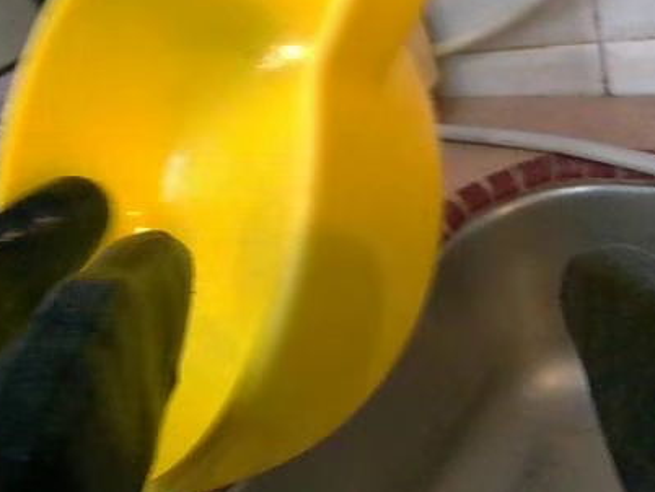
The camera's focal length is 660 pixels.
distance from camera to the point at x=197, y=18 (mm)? 145 mm
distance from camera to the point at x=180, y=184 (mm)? 169 mm
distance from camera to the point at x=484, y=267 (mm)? 377 mm
